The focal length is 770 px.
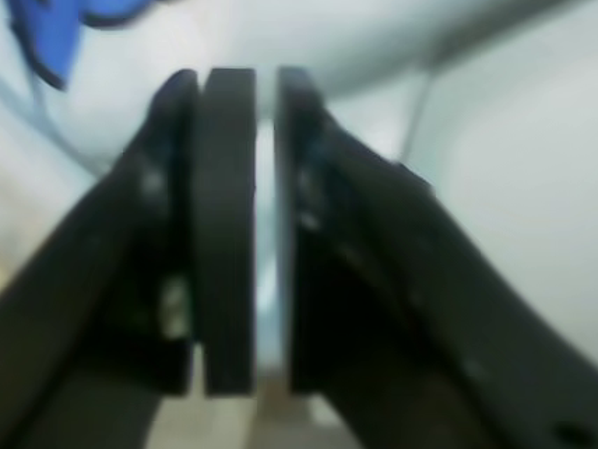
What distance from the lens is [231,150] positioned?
0.324ft

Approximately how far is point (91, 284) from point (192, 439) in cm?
14.9

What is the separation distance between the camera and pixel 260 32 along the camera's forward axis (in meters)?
0.181

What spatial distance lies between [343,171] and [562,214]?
0.106 meters

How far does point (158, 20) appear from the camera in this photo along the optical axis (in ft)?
0.623

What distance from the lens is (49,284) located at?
0.078 meters

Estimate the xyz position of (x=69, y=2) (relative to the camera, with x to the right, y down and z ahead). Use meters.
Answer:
(-0.061, -0.059, 0.199)

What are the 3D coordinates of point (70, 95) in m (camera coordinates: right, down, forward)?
(-0.060, -0.034, 0.200)

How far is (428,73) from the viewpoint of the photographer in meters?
0.183

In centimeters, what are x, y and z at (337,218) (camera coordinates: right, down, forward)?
(0.5, -0.1, 9.1)

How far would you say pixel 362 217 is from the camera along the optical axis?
3.44 inches

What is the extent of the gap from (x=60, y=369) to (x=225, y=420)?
0.494 ft

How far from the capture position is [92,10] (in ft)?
0.645

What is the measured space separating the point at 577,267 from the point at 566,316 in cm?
1.2

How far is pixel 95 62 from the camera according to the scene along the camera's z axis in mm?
197

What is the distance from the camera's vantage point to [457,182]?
0.620 ft
